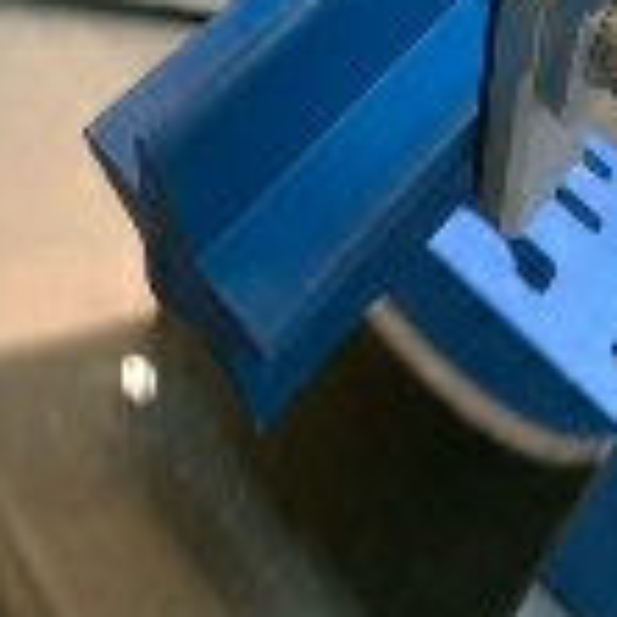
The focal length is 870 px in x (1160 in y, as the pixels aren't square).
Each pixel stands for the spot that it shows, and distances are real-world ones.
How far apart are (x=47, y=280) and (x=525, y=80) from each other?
18.4 cm

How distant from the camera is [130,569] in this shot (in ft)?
0.651

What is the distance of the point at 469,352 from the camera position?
0.270 meters

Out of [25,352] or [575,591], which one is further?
[575,591]

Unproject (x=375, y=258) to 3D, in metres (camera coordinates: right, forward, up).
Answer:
(0.009, 0.120, 0.005)

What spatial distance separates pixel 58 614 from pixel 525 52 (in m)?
0.130

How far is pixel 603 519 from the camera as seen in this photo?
0.855 feet

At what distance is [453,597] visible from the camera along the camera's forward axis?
8.06 inches

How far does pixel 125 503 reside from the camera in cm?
21.0

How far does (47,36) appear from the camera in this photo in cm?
35.0

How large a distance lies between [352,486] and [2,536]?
8.2cm

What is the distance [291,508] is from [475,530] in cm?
5.4

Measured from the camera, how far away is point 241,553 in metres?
0.216

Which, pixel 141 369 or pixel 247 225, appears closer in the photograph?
pixel 247 225

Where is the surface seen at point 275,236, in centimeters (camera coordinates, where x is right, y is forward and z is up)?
(-0.4, 11.9, 0.8)

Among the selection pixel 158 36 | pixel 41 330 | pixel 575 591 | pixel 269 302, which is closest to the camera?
pixel 269 302

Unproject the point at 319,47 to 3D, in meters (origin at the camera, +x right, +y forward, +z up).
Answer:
(0.002, 0.122, 0.028)

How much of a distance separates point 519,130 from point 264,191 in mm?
36

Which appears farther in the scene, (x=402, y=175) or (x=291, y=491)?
(x=291, y=491)

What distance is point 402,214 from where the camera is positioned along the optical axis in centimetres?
12.0

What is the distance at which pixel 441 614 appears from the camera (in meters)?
0.207

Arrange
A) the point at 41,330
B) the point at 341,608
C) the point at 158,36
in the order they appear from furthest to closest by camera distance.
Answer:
the point at 158,36
the point at 41,330
the point at 341,608
